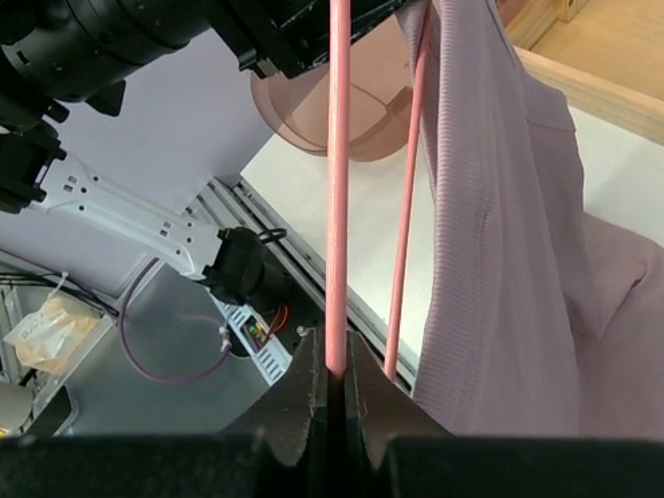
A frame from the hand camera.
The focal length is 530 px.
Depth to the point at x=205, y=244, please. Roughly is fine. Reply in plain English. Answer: The camera sees the point at x=205, y=244 at a depth of 61 cm.
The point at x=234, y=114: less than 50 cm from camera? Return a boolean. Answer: false
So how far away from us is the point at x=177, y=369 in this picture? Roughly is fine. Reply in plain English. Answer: In camera coordinates, the point at x=177, y=369 has a depth of 80 cm.
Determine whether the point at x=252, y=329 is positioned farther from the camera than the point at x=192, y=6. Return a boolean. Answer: true
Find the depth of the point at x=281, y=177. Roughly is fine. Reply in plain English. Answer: From the lens, the point at x=281, y=177 is about 85 cm away.
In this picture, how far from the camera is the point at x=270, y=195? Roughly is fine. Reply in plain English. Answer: Along the camera's viewing axis, the point at x=270, y=195 is 85 cm out.
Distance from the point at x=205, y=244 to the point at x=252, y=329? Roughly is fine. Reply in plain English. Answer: The distance of the point at x=252, y=329 from the point at x=205, y=244 is about 18 cm.
